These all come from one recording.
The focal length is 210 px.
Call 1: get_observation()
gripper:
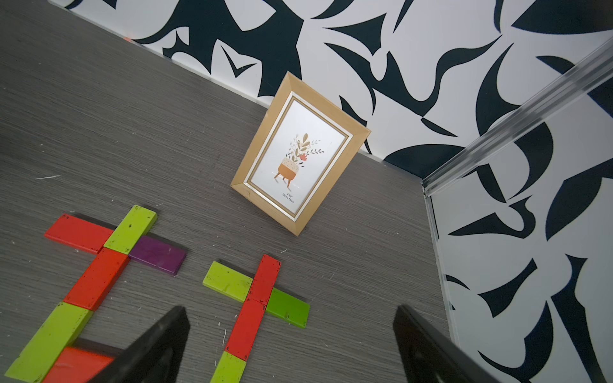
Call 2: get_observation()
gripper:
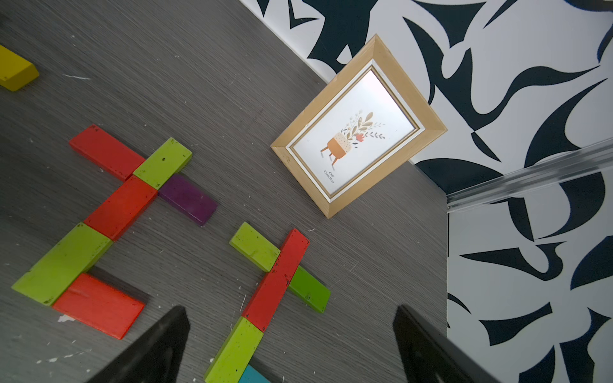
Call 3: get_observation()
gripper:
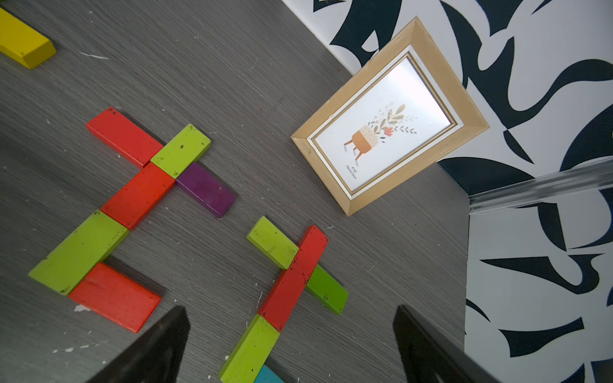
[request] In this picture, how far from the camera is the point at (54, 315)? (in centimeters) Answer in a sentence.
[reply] It's roughly 17.2cm from the lens.
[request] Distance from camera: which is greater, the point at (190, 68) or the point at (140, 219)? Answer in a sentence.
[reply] I think the point at (190, 68).
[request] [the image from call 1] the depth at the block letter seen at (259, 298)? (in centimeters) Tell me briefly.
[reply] About 28.8cm.
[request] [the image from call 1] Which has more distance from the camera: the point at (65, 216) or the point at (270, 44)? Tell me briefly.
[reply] The point at (270, 44).
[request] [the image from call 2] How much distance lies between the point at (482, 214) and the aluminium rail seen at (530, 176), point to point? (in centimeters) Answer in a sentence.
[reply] My estimate is 11.2cm.
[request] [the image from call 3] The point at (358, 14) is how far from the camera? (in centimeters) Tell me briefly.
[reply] Somewhere near 40.1cm.
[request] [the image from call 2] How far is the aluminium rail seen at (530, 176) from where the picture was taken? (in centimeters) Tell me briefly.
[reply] Depth: 45.6cm.
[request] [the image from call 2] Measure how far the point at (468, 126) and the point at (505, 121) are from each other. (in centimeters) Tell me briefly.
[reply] About 5.7cm.
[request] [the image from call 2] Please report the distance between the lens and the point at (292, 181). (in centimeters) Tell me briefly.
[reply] Estimated at 34.4cm.
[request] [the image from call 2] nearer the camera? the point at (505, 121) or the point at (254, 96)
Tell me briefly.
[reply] Going with the point at (254, 96).
